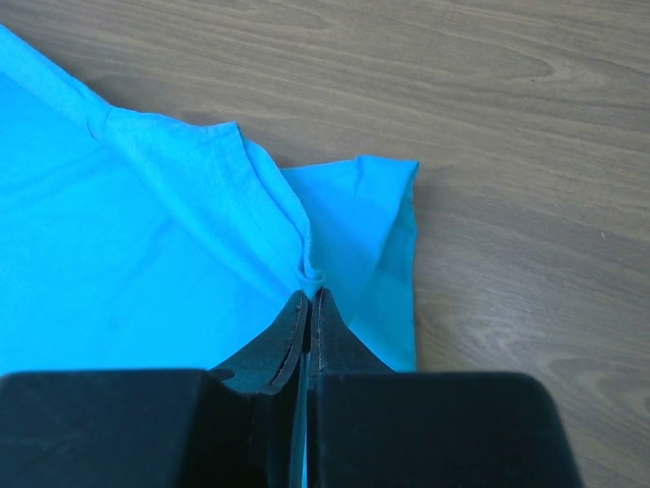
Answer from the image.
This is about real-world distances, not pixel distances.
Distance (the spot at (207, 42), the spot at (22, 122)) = 185 millimetres
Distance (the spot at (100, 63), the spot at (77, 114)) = 54 millimetres
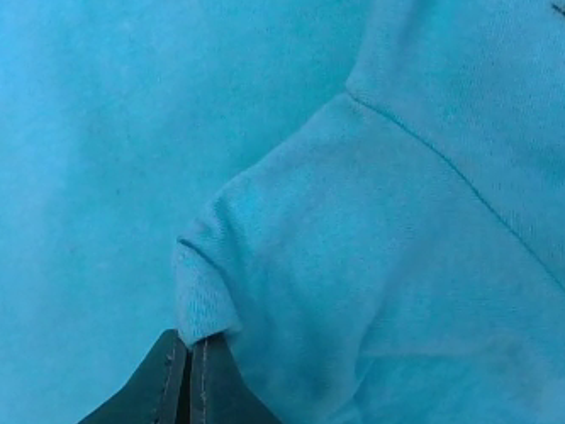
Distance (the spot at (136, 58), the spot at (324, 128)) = 48 millimetres
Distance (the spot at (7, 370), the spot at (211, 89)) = 108 millimetres
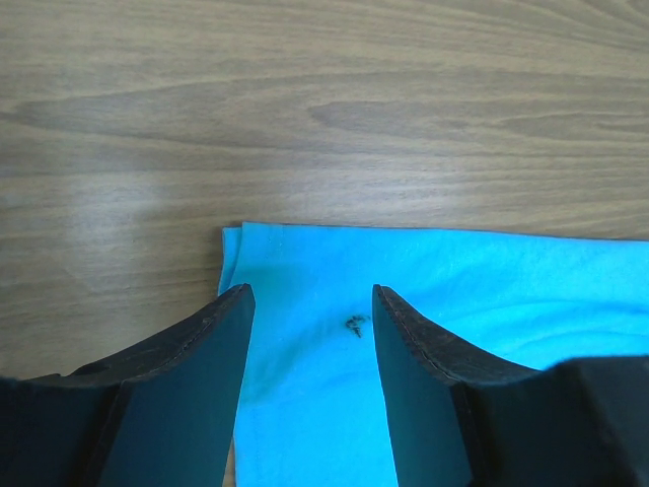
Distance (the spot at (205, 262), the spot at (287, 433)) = 99 millimetres
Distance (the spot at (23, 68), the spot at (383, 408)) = 228 millimetres
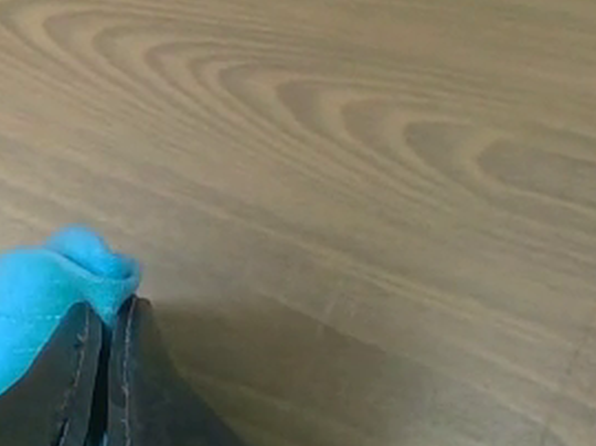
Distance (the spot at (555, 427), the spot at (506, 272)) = 45 millimetres
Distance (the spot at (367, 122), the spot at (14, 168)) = 118 millimetres
